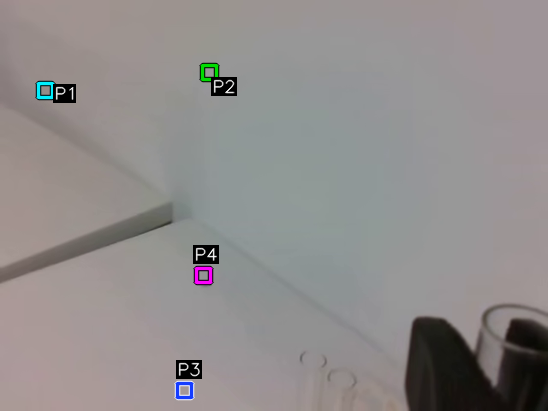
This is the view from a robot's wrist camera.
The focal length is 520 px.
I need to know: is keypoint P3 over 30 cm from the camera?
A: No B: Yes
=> B
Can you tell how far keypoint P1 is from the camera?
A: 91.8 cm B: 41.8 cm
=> A
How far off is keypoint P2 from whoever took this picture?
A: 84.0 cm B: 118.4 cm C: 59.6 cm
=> C
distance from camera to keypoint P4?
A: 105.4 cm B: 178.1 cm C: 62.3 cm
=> C
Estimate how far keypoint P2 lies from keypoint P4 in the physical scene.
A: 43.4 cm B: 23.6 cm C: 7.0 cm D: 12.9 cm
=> B
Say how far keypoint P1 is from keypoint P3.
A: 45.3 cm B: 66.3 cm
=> B
